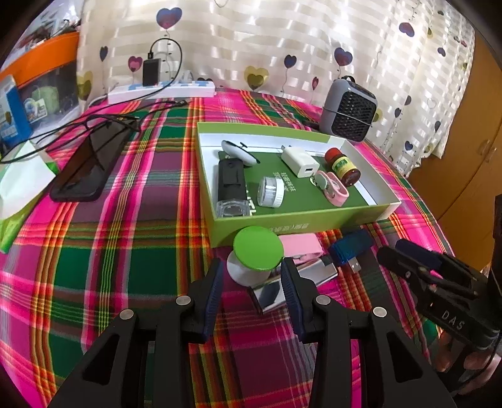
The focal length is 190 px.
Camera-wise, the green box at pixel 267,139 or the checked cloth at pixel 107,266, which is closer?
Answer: The checked cloth.
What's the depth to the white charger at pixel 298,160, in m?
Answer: Around 0.217 m.
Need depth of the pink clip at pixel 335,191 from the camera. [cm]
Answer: Around 20.0 cm.
